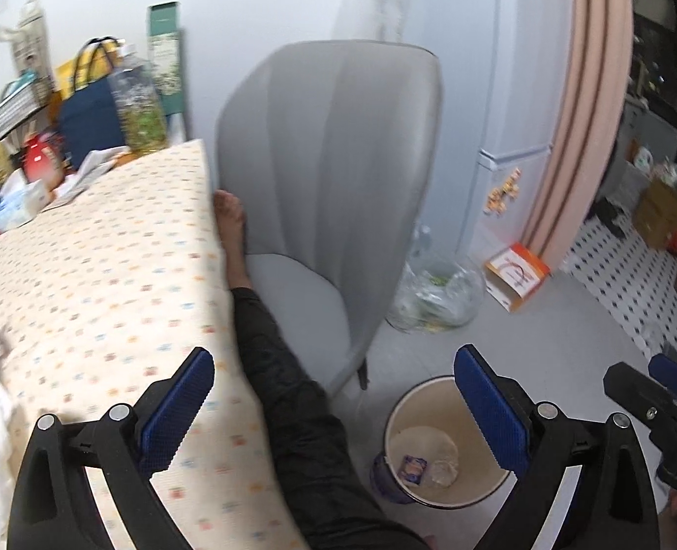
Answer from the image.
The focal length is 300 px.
<question>What's farther from the viewpoint: pixel (502,194) or the grey chair at (333,186)?</question>
<answer>pixel (502,194)</answer>
<question>whether the round cream trash bin at (436,488) is farther from the viewer than the dotted tablecloth at (102,264)</question>
<answer>yes</answer>
<question>Please compute the straight-line distance between the grey chair at (333,186) and the dotted tablecloth at (102,264). I need it in centimetres.</question>
<answer>38.7 cm</answer>
<question>Is pixel (300,371) located more distant from the camera compared to the small blue wrapper at (413,469)?</question>
<answer>no</answer>
<question>What's the camera's distance to pixel (515,60)? I need it in centimetres.</question>
<answer>52.4 cm</answer>
